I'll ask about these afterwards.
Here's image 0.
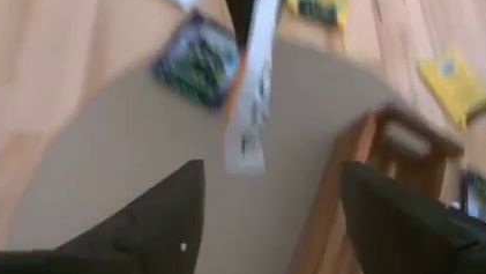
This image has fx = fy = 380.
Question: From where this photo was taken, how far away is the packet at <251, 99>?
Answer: Approx. 11.3 cm

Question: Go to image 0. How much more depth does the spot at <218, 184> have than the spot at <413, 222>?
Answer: Approx. 20.7 cm

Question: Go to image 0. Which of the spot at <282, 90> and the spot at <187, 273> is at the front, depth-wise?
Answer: The spot at <187, 273>

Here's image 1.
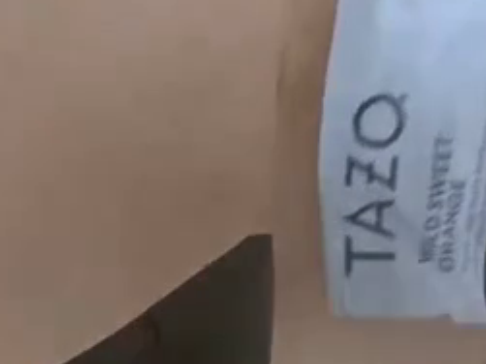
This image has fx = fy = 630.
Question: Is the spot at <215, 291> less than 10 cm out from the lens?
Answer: Yes

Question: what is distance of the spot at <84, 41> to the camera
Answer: Approx. 11.7 cm

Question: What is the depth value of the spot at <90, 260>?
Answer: Approx. 12.3 cm

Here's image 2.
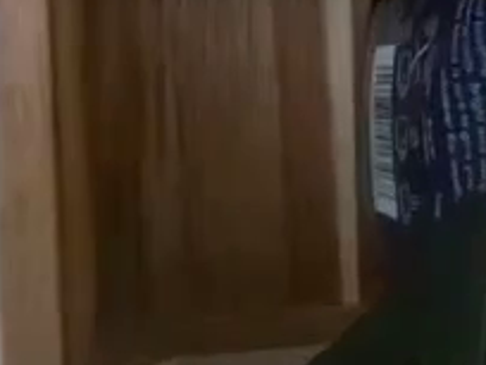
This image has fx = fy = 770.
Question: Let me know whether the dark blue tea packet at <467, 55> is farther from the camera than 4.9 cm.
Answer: Yes

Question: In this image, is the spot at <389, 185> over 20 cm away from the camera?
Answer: No

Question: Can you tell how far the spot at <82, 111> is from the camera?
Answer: Approx. 14.0 cm

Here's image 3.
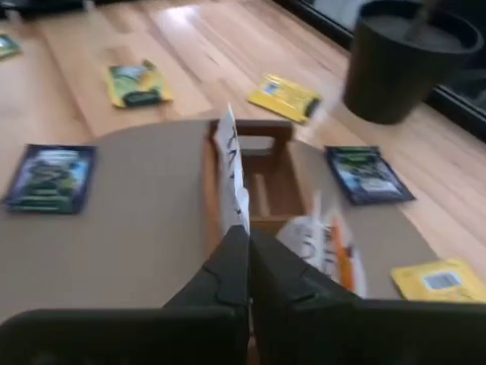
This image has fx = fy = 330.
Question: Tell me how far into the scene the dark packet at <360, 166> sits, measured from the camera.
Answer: Approx. 33.3 cm

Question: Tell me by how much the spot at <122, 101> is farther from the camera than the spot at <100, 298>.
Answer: Approx. 13.6 cm

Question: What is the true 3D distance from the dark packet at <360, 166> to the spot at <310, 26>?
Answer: Approx. 32.0 cm

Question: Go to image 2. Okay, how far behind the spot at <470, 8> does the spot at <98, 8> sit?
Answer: Approx. 5.1 cm

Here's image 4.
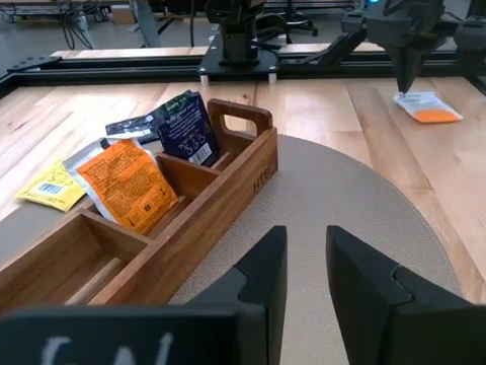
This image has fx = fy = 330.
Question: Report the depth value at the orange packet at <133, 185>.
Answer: Approx. 26.0 cm

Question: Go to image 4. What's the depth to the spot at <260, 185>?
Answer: Approx. 31.0 cm

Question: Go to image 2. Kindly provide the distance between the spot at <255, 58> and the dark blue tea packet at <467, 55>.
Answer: Approx. 6.1 cm

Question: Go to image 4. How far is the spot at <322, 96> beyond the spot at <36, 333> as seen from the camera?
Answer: Approx. 42.9 cm

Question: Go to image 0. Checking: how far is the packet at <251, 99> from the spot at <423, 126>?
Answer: Approx. 20.3 cm

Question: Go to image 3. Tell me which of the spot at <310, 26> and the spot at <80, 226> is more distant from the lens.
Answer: The spot at <310, 26>

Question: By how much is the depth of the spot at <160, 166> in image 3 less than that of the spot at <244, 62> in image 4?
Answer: 21.3 cm

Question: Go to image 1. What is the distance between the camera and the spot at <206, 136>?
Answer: Approx. 11.9 cm

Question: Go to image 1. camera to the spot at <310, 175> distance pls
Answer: Approx. 12.0 cm

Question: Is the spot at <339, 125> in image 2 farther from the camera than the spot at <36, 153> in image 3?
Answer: No

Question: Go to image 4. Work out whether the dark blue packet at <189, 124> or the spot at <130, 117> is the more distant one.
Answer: The spot at <130, 117>

